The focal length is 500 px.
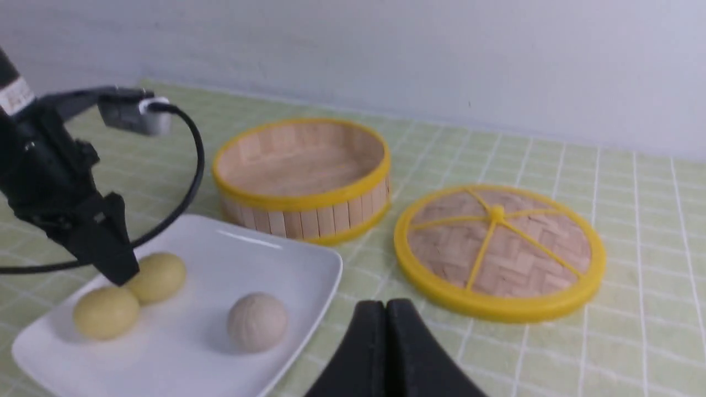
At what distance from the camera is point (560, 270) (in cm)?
50.2

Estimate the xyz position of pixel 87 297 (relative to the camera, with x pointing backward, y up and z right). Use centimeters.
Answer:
(-46.4, -8.3, -25.4)

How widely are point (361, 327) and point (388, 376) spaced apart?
0.43 inches

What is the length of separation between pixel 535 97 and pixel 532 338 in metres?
0.459

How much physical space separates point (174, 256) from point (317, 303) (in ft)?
0.523

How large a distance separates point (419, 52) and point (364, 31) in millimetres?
102

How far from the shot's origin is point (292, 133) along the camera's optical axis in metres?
0.707

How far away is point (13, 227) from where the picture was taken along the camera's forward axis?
0.636 m

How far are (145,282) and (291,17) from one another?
58.5 cm

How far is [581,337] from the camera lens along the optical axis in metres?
0.456

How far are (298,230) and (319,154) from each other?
17.7 cm

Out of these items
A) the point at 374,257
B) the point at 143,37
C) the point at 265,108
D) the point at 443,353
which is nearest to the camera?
the point at 443,353

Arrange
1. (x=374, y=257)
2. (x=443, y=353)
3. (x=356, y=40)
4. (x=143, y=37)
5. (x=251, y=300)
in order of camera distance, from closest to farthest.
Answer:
(x=443, y=353) → (x=251, y=300) → (x=374, y=257) → (x=356, y=40) → (x=143, y=37)

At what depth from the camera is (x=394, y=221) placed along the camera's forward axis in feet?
2.040

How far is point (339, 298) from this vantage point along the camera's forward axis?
50.9 cm

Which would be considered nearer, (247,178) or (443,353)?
(443,353)

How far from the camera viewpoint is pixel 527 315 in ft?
1.536

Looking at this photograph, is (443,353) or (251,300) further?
(251,300)

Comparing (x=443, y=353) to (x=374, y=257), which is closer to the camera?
(x=443, y=353)

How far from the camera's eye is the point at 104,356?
0.452 m

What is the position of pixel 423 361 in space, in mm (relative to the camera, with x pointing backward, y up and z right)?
(-86, -26, 10)

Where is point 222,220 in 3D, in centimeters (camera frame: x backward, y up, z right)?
(-62.7, -1.6, -17.7)

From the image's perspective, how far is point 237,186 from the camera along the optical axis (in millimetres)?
623
